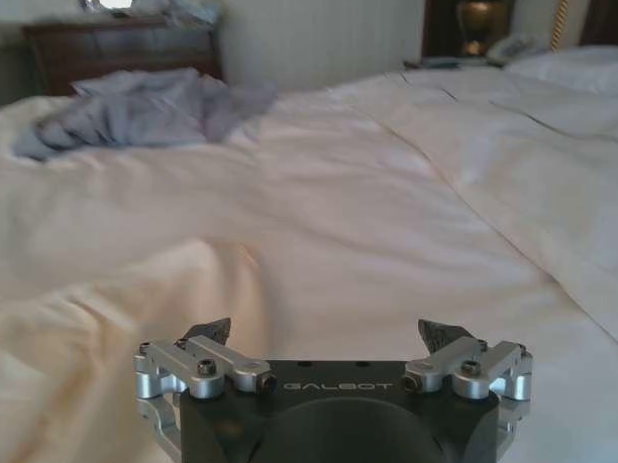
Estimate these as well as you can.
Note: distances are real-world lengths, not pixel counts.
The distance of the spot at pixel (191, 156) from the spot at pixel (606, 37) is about 160.8 centimeters.
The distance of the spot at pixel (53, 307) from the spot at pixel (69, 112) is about 65.2 centimeters.
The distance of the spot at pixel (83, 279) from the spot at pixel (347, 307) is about 26.2 centimeters.
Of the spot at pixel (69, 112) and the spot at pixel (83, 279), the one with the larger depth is the spot at pixel (69, 112).
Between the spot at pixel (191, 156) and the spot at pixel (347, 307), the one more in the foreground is the spot at pixel (347, 307).
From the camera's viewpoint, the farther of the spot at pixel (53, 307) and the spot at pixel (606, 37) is the spot at pixel (606, 37).
